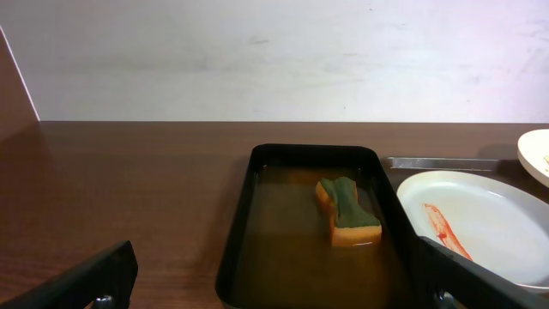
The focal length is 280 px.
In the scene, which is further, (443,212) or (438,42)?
(438,42)

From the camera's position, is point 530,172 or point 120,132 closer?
point 530,172

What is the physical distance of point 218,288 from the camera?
0.239 metres

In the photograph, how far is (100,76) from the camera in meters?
0.594

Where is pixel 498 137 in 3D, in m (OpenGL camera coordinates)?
(0.446, 0.035, -0.549)

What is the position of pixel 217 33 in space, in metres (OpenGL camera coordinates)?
(-0.113, 0.240, -0.545)

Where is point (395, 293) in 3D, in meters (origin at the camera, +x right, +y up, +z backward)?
(0.115, -0.132, -0.265)

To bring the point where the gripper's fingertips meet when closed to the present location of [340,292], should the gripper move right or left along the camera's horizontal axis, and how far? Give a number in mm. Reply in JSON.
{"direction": "right", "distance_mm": 64}

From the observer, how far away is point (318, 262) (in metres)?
0.296

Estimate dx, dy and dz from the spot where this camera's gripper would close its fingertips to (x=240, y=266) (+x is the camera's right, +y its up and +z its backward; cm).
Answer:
(-3.5, -8.3, -19.7)

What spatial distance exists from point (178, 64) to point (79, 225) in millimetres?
362

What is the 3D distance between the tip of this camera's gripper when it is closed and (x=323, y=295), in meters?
0.201

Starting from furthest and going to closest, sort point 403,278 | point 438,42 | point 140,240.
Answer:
point 438,42 → point 140,240 → point 403,278

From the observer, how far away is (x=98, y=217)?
0.361m

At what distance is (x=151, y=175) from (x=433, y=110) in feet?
1.923

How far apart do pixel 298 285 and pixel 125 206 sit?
10.20 inches

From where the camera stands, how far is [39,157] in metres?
0.499

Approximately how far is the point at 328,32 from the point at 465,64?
11.35 inches

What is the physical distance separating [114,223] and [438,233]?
0.399 meters

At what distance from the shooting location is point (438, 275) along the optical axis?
8.0 centimetres

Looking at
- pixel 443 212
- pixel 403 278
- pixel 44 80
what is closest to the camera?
pixel 403 278

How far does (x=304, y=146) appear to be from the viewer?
0.436 metres

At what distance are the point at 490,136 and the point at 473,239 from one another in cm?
34.1

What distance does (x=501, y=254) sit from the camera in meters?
0.303

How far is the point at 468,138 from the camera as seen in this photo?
21.49 inches

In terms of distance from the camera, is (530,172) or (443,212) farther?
(530,172)

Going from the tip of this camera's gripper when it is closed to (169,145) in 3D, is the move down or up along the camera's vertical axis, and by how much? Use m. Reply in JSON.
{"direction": "up", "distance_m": 0.053}
